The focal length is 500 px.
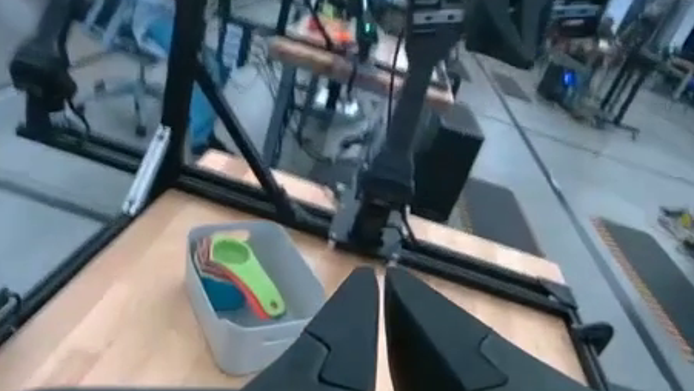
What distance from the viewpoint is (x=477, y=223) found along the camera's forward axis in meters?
3.145

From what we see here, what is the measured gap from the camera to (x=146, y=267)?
66.6 cm

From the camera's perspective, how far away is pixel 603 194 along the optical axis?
4.272 m

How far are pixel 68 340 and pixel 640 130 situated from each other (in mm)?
6362

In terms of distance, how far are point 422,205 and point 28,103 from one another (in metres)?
2.305

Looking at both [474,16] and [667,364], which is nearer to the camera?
[474,16]

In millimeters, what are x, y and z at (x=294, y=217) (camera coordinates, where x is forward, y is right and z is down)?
(863, -92, 39)

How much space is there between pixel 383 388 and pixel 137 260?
0.372 metres

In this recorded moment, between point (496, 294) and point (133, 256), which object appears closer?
point (133, 256)

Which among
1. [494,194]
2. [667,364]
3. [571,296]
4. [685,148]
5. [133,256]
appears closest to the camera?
[133,256]

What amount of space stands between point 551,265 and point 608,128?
5.349 meters

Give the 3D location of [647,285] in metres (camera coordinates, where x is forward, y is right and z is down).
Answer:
(3.089, 1.818, 0.549)

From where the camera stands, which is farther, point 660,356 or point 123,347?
point 660,356

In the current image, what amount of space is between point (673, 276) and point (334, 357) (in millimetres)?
3922

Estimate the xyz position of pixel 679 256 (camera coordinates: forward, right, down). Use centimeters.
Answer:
(362.0, 235.1, 43.4)

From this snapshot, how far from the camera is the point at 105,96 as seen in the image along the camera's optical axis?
3.038 metres

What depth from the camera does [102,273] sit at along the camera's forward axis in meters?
0.632

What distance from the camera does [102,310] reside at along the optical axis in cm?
57.9

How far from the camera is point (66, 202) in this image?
2.186 m

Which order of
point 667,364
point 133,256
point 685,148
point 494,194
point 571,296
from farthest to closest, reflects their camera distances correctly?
point 685,148 → point 494,194 → point 667,364 → point 571,296 → point 133,256

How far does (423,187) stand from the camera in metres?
2.852

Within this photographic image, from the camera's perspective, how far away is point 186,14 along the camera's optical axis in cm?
72.8

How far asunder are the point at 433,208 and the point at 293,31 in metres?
1.295
